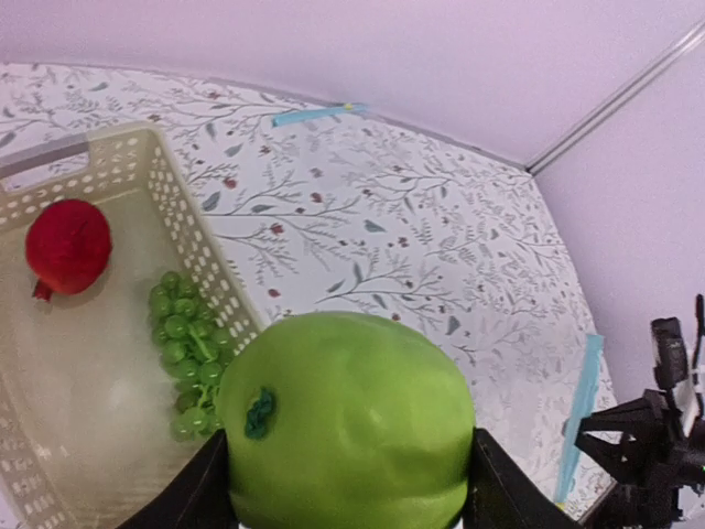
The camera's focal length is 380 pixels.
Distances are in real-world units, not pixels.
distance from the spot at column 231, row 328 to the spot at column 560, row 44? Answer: Around 27.0 inches.
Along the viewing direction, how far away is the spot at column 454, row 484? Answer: Around 3.1 inches.
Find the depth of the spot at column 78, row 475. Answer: Around 7.9 inches.
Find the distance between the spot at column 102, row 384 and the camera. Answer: Around 9.6 inches.
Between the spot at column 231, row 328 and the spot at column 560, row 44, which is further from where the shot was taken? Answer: The spot at column 560, row 44.
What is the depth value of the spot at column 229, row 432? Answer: Around 3.4 inches.
